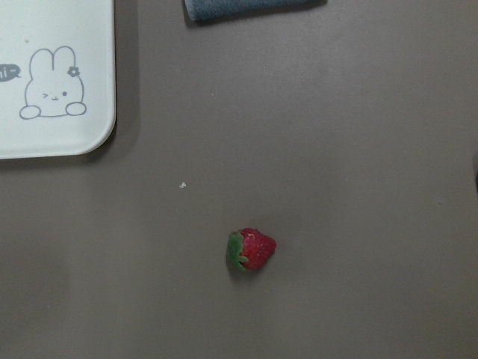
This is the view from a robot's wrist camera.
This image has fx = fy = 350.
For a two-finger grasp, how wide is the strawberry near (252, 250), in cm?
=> Approximately 3.3 cm.
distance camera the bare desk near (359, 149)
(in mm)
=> 279 mm from the camera.
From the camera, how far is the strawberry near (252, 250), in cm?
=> The camera is 24.9 cm from the strawberry near (252, 250).
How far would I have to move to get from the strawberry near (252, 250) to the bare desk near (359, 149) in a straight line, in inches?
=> I get 4.7 in.
